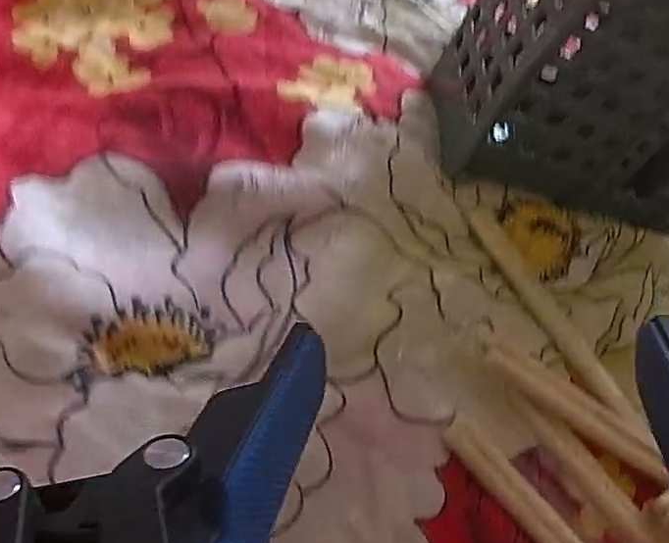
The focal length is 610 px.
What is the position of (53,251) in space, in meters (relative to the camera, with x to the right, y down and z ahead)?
(-0.067, -0.003, 0.132)

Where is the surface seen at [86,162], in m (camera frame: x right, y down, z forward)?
(-0.068, -0.027, 0.153)

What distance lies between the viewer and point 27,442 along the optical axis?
11.4 centimetres

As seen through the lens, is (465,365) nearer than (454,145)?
Yes

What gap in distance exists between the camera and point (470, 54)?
0.729ft

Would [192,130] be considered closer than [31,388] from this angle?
No

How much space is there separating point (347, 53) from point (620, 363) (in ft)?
0.53

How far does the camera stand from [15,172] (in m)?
0.14

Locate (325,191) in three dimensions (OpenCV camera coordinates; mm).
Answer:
(-3, -24, 182)

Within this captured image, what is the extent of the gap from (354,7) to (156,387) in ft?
0.61

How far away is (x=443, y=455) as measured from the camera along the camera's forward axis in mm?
155

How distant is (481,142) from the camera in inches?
8.07

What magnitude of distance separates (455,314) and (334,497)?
2.81 inches

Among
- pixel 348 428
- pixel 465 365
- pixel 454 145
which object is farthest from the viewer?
pixel 454 145

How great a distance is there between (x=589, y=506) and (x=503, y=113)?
13.3cm

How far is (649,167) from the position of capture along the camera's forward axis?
0.733 feet

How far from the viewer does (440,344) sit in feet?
0.57

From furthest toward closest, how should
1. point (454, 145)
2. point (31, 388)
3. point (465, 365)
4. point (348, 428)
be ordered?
point (454, 145) → point (465, 365) → point (348, 428) → point (31, 388)

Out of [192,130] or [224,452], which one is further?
[192,130]

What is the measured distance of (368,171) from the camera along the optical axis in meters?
0.19

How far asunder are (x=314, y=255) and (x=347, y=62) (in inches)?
3.79

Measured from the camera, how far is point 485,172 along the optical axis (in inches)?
8.64

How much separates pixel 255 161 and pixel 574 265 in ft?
0.40
